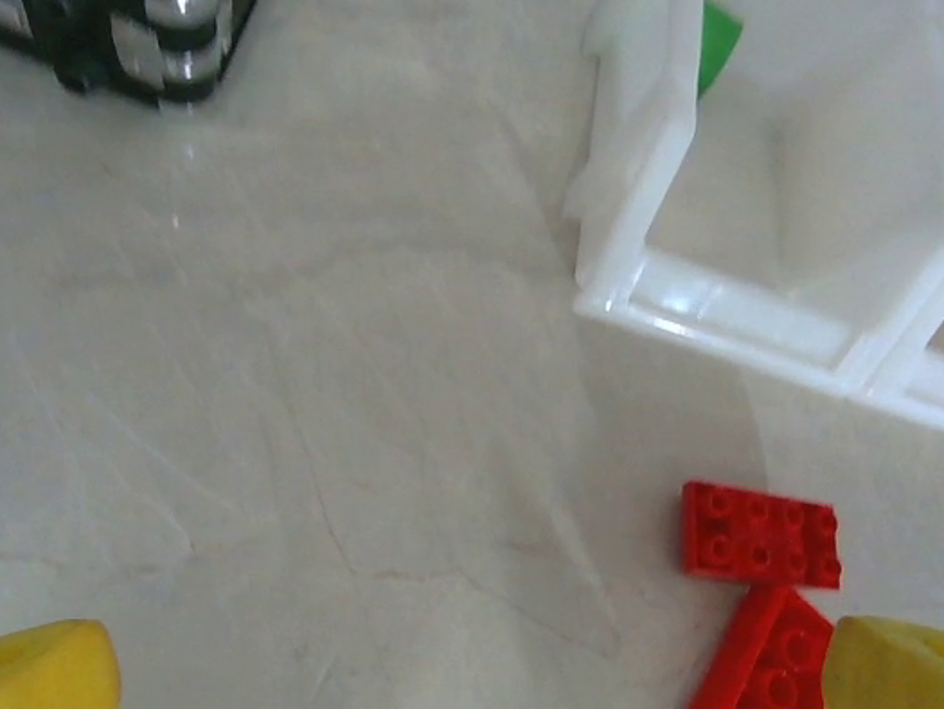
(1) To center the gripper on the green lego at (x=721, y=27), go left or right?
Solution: right
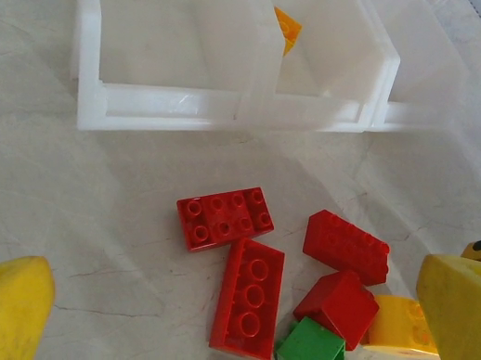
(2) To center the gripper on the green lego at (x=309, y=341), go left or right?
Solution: right
